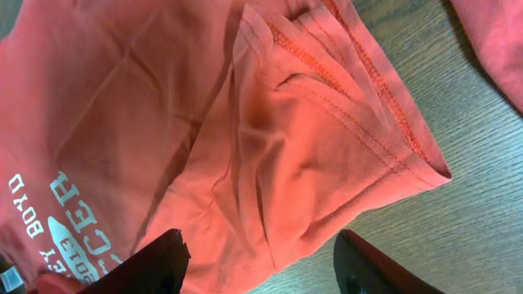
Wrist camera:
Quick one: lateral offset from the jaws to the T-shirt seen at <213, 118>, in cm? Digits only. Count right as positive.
-3.6

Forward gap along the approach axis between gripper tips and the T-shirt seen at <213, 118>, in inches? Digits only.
4.9

